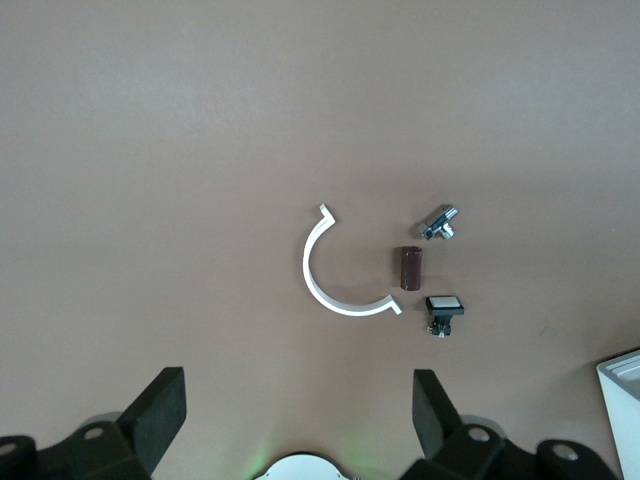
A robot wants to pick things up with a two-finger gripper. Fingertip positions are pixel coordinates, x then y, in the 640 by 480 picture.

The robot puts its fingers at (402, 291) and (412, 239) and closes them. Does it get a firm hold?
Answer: Yes

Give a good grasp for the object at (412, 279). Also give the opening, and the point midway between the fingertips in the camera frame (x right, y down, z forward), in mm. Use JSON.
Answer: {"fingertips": [[393, 266], [425, 265]], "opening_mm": 47, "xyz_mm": [129, 33, 580]}

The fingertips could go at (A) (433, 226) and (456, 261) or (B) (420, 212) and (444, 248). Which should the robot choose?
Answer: B

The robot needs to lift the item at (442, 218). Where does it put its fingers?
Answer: [[428, 210], [451, 240]]

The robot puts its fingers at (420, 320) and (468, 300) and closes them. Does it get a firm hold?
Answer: Yes

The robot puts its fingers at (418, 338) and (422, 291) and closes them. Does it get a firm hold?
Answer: No

